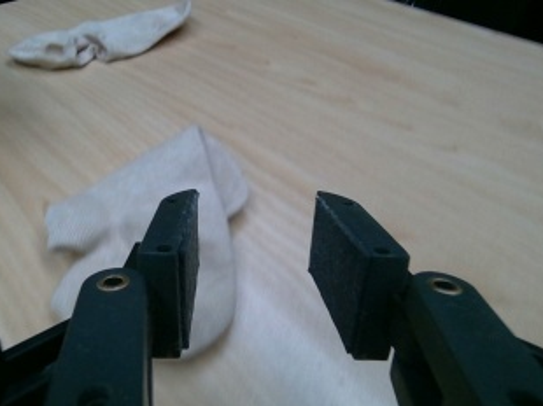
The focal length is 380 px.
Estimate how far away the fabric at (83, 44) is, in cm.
33.1
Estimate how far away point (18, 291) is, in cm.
17.2
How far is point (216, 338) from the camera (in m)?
0.159
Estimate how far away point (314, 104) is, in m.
0.290
